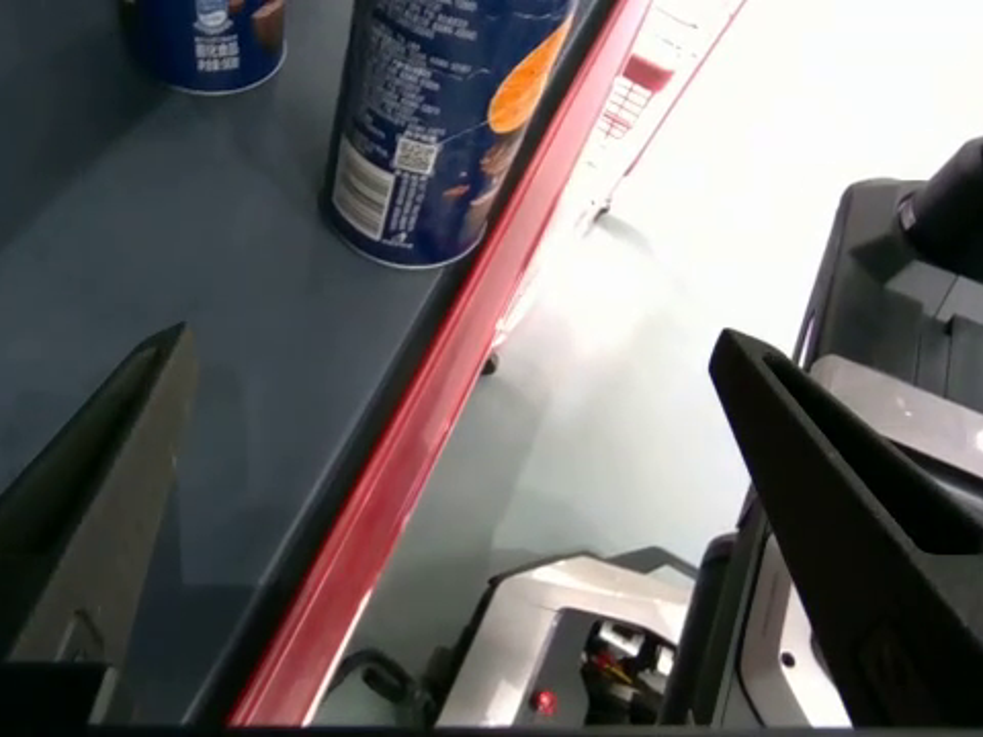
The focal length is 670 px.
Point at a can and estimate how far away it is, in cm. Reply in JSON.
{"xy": [447, 58], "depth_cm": 18.3}
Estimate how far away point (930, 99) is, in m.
1.73
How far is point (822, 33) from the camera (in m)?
1.83
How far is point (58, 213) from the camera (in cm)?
24.2
